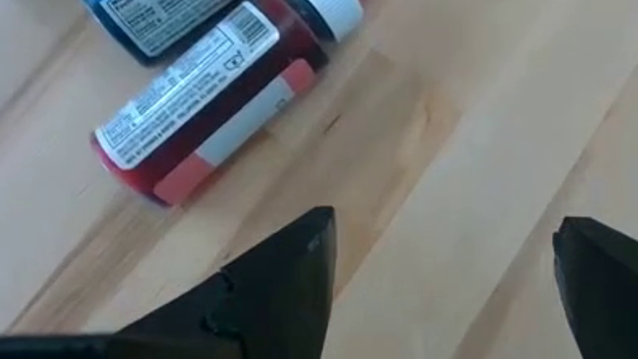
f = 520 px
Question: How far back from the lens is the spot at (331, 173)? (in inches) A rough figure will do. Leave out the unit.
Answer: 8

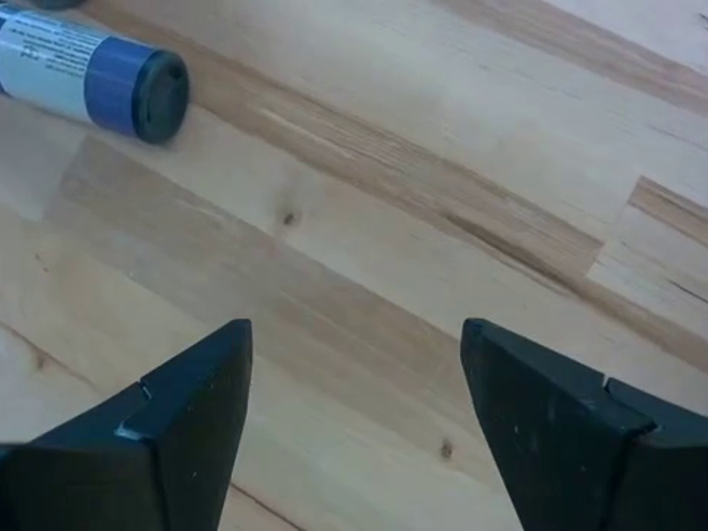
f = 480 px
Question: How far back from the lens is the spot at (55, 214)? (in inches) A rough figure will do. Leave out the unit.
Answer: 8

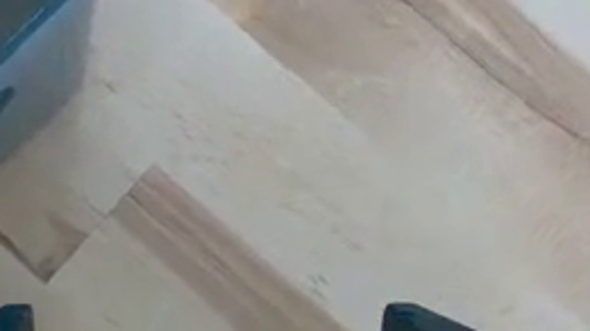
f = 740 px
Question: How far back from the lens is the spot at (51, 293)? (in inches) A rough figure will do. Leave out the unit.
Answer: 7

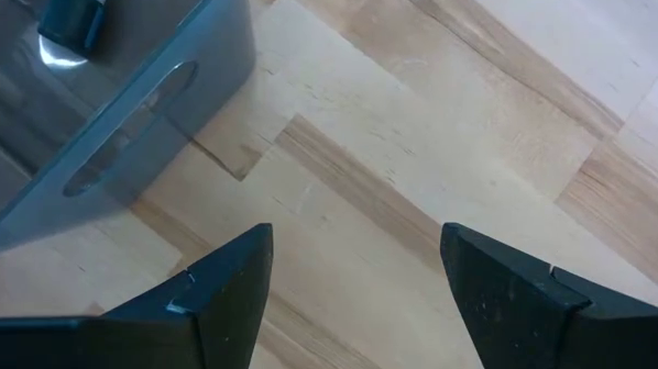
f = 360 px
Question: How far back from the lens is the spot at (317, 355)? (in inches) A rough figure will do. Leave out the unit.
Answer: 7

